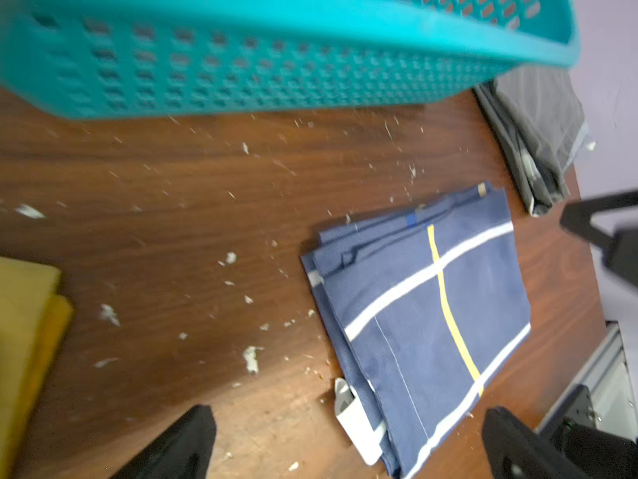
Tell me the horizontal and vertical moves to align the end effector with the teal lattice basket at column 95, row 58. [m] Number only. Positive means right and up.

[-0.081, +0.100]

How much more must the gripper move forward for its fingers to be level with the teal lattice basket? [m] Number only.

0.040

